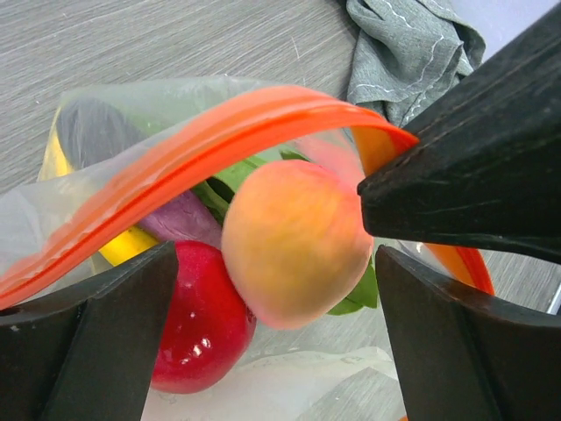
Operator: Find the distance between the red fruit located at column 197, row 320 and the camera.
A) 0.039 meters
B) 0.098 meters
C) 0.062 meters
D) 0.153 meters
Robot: D
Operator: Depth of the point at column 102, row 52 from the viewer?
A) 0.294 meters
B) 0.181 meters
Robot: A
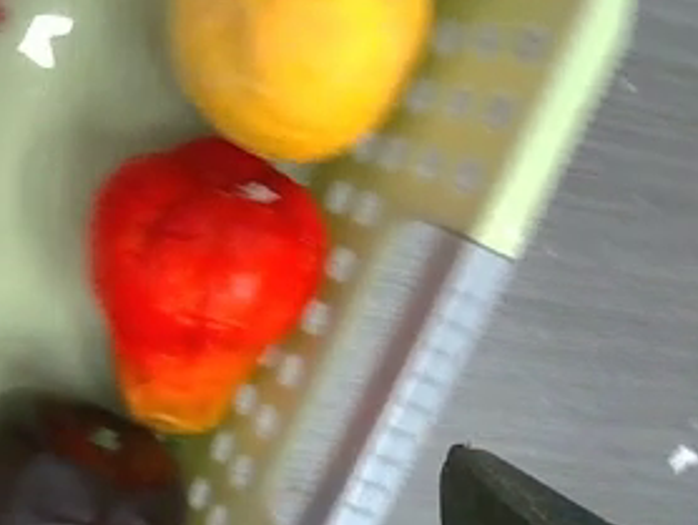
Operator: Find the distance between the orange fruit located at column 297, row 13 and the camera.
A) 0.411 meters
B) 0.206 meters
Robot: B
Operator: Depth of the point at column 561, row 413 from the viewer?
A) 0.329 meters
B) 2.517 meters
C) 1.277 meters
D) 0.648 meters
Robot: A
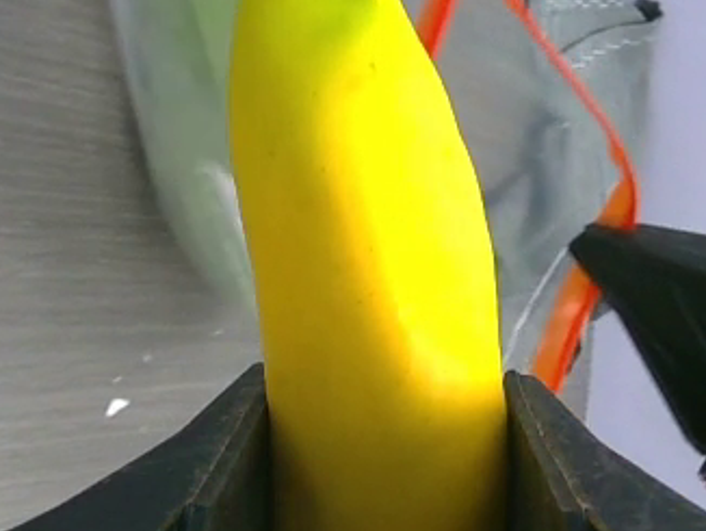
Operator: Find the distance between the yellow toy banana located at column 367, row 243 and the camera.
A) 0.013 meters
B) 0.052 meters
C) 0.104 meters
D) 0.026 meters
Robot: C
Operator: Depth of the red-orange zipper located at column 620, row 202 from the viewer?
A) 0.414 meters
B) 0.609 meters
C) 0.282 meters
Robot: C
